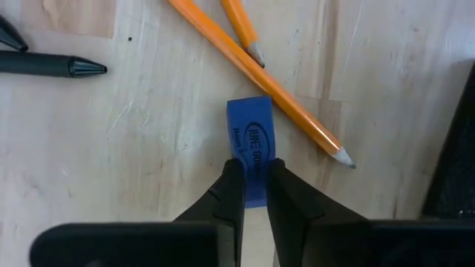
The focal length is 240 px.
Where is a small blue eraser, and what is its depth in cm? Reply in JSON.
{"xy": [249, 137], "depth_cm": 10.7}
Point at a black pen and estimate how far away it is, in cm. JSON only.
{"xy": [51, 65], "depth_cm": 10.5}
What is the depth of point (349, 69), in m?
0.120
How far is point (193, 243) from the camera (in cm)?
3.6
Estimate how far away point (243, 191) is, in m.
0.080
